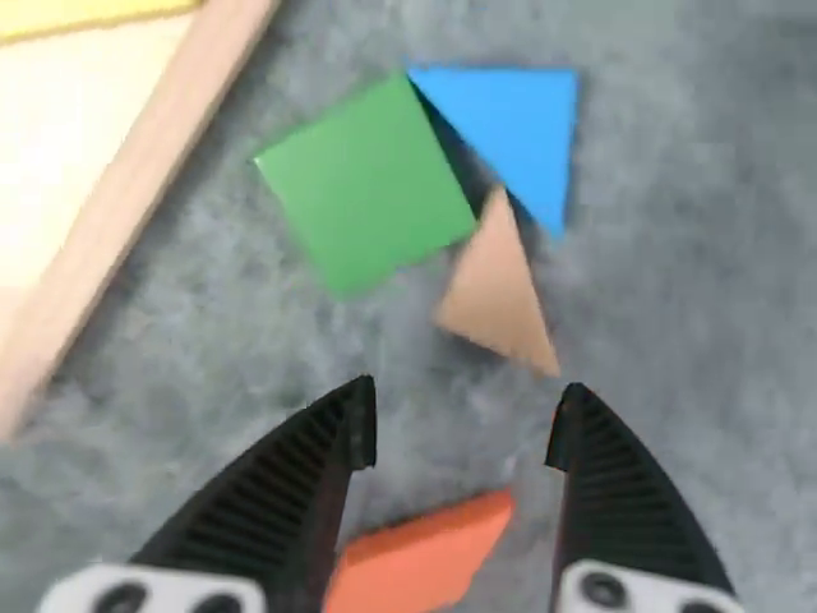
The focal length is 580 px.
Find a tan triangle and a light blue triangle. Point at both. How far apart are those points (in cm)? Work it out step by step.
Tan triangle: pixel (498, 289), depth ~ 14.0 cm
Light blue triangle: pixel (513, 125), depth ~ 12.6 cm
Gap across the image ~ 3.5 cm
Depth gap = 14.0 - 12.6 = 1.4 cm
Distance = sqrt(gap across the image**2 + depth gap**2) = sqrt(3.5**2 + 1.4**2) = 3.8 cm
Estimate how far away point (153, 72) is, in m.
0.118
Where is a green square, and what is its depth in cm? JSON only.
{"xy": [367, 185], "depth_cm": 12.6}
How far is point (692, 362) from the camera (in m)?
0.162
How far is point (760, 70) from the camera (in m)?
0.133
